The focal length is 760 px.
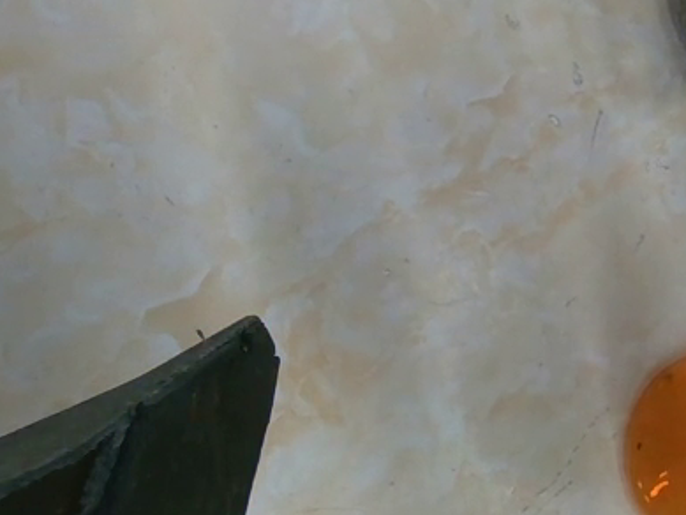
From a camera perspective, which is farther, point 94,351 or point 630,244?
point 630,244

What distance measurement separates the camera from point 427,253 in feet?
1.014

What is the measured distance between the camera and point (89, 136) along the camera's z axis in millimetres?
283

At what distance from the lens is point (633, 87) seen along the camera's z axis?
0.338m

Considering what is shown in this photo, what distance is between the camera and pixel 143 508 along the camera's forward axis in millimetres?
101

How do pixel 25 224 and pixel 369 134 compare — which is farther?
pixel 369 134

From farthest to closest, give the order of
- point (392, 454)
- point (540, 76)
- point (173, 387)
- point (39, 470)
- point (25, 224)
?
1. point (540, 76)
2. point (392, 454)
3. point (25, 224)
4. point (173, 387)
5. point (39, 470)

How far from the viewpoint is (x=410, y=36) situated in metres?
0.313

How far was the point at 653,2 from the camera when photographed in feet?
1.127

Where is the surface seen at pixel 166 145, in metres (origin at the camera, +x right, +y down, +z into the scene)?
(-0.061, -0.040, 0.289)

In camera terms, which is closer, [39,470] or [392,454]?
[39,470]

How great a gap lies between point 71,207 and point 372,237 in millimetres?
106

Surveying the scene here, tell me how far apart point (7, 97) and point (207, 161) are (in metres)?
0.066

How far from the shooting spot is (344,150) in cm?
30.4

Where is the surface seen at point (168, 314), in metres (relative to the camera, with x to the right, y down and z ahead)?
(-0.059, 0.020, 0.285)

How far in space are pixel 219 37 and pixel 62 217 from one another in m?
0.085

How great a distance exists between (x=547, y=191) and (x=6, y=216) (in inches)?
8.02

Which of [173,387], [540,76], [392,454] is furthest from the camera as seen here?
[540,76]

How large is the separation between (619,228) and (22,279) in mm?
237

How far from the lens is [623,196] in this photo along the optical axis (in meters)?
0.333

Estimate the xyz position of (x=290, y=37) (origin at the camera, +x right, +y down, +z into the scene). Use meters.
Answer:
(-0.019, -0.085, 0.301)

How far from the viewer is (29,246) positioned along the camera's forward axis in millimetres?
277

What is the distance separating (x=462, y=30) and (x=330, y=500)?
0.646ft
